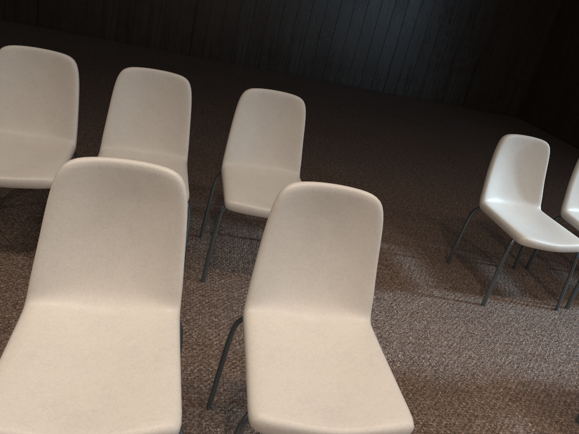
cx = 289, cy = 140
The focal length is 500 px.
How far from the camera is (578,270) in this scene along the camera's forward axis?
3.51 meters

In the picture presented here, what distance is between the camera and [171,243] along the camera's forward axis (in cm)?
149

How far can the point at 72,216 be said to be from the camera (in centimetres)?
142

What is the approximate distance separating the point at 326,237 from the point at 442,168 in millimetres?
3691

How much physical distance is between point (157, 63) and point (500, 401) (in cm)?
562

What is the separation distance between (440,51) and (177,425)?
25.7 ft

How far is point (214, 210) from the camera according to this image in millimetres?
3140

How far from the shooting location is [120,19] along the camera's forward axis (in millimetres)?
7169

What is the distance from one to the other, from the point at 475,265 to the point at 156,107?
224cm

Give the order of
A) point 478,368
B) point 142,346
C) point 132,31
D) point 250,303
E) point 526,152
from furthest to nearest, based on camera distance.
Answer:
point 132,31, point 526,152, point 478,368, point 250,303, point 142,346

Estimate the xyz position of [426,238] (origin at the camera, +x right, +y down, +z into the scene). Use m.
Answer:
(0.95, 0.68, 3.44)

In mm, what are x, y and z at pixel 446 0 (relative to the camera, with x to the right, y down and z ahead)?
(2506, -2233, 7885)

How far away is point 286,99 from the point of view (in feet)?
8.77

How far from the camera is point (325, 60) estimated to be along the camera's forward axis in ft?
25.9

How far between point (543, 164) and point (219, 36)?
5423 mm

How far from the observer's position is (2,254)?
2.29m

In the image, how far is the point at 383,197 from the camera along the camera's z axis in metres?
3.97

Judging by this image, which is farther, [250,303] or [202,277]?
[202,277]

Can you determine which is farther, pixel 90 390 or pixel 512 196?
pixel 512 196

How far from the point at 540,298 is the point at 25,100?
10.2ft

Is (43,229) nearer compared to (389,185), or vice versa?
(43,229)

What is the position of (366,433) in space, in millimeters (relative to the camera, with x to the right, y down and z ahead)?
(195, 747, 1264)

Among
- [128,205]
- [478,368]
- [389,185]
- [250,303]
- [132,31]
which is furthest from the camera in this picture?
[132,31]
